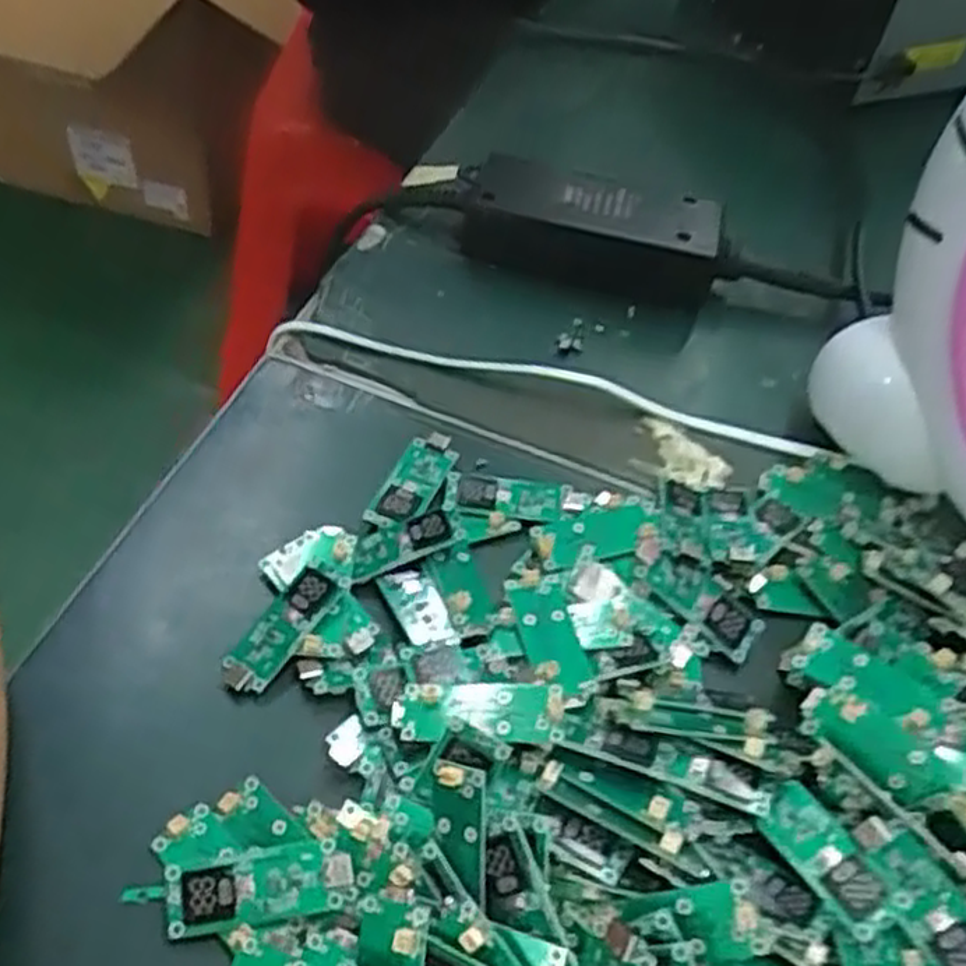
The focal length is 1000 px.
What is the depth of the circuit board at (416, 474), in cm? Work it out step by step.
Edges: (444, 435), (384, 526)
True span ≈ 4.1 cm
Span in pixels = √((444 - 384)² + (526 - 435)²) = 109 px
Depth = focal length × true span / span in pixels = 1000 × 4.1 / 109 = 37.6 cm
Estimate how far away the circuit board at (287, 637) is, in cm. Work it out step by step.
Edges: (327, 575), (230, 690)
True span ≈ 5.0 cm
Span in pixels = √((327 - 230)² + (690 - 575)²) = 150 px
Depth = focal length × true span / span in pixels = 1000 × 5.0 / 150 = 33.3 cm
